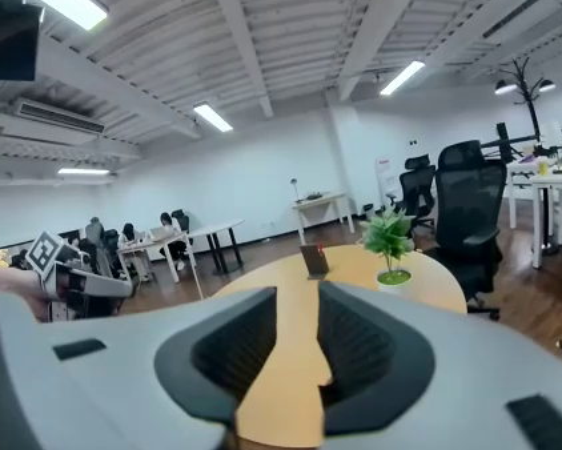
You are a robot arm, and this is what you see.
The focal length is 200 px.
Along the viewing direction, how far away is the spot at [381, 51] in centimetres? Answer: 236
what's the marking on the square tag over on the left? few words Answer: black-and-white blocky marker pattern
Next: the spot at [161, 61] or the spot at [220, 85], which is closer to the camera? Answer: spot at [161, 61]
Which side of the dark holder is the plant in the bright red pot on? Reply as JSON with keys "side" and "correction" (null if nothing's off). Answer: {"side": "right", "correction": "the pot is white, not bright red"}
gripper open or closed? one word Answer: open
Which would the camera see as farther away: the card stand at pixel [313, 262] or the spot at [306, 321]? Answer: card stand at pixel [313, 262]
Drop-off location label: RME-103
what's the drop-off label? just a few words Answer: RME-103
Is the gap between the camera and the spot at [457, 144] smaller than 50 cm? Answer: No.
